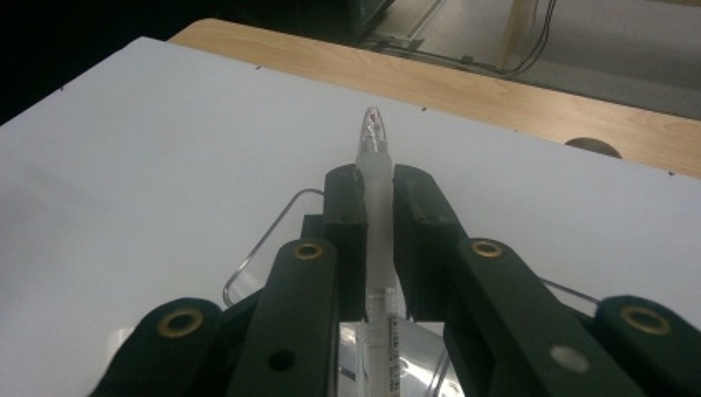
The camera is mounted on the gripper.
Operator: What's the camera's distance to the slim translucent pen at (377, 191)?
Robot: 10.3 centimetres, roughly.
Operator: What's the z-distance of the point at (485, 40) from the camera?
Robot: Maybe 168.5 centimetres.
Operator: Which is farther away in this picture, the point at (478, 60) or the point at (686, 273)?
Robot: Farther: the point at (478, 60)
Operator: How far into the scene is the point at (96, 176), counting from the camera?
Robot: Roughly 32.6 centimetres from the viewpoint.
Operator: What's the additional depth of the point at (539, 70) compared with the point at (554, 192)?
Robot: Around 123.4 centimetres, I think.
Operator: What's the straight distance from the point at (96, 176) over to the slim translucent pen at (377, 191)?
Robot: Roughly 32.7 centimetres.
